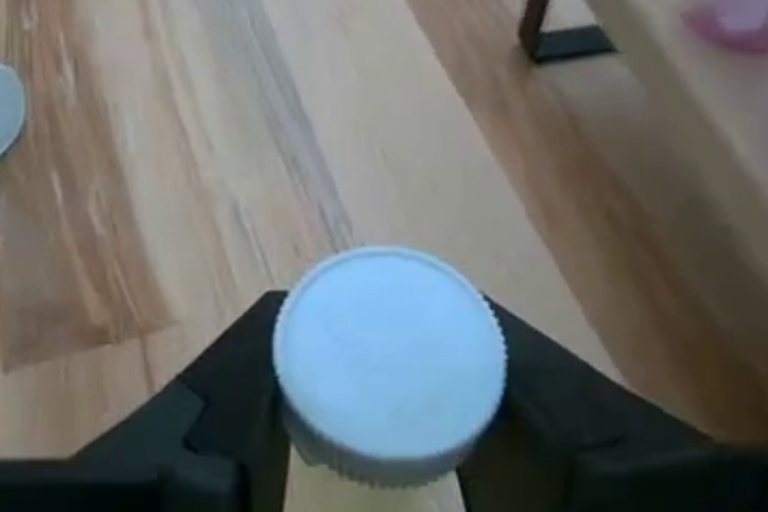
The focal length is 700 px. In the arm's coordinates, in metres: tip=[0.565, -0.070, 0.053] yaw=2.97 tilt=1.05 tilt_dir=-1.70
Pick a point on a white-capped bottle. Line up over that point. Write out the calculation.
White-capped bottle: at (388, 353)
Spot straight below the gripper: (362, 437)
Gap right in the picture ≈ 0.001 m
Gap up in the picture ≈ -0.019 m, after correcting for the viewing angle (in raw pixels, the point is above the landing spot)
Picture right, in the arm's axes = (cos(yaw), sin(yaw)) = (cos(2.97), sin(2.97)) = (-0.985, 0.171)
Picture up, in the arm's axes = (-sin(yaw), cos(yaw)) = (-0.171, -0.985)
Move = gap right * picture right + gap up * picture up = 0.001 * (-0.985, 0.171) + (-0.019) * (-0.171, -0.985) = (0.002, 0.019) m
New position = tip + move = (0.565, -0.070) + (0.002, 0.019) = (0.567, -0.051) m
Distance to move = sqrt(0.002^2 + 0.019^2) = 0.019 m
Lined up already (within 0.02 m)? 0.019 < 0.02, so yes
